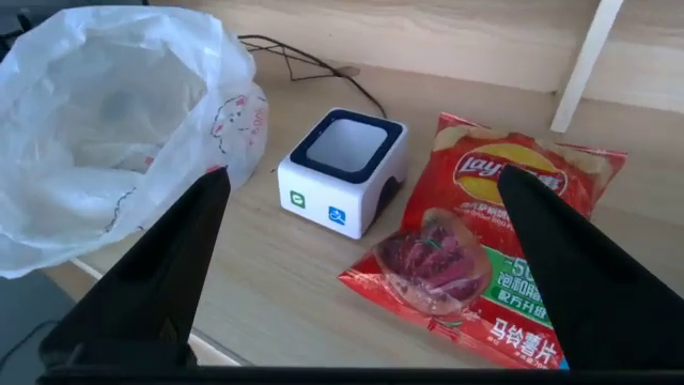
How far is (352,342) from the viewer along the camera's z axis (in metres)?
0.257

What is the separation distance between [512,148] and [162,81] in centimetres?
46.3

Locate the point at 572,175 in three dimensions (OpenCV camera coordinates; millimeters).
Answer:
(186, -14, 278)

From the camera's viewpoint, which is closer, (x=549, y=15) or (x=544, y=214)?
(x=544, y=214)

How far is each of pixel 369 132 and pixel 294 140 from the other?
0.134 m

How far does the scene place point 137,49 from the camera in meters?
0.442

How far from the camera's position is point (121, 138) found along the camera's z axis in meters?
0.473

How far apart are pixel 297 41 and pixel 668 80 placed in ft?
1.720

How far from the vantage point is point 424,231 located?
0.261 meters

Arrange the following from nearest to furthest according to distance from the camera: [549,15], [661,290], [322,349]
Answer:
[661,290], [322,349], [549,15]

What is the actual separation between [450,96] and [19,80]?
1.683ft

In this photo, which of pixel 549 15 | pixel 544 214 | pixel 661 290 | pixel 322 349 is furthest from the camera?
pixel 549 15

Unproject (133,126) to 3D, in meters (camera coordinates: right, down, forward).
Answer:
(-0.293, -0.094, 0.487)

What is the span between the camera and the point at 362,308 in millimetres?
275

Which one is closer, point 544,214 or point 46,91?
point 544,214

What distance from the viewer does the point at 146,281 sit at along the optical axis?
0.073m

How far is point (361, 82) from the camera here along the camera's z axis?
55.4 cm

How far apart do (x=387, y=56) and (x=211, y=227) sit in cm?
52.1

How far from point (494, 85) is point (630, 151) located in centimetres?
19.5

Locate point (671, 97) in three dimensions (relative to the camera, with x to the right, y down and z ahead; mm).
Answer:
(372, -108, 389)

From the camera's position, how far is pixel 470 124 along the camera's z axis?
357 mm

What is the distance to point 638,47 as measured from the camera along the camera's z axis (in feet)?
1.230

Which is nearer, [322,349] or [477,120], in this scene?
[322,349]
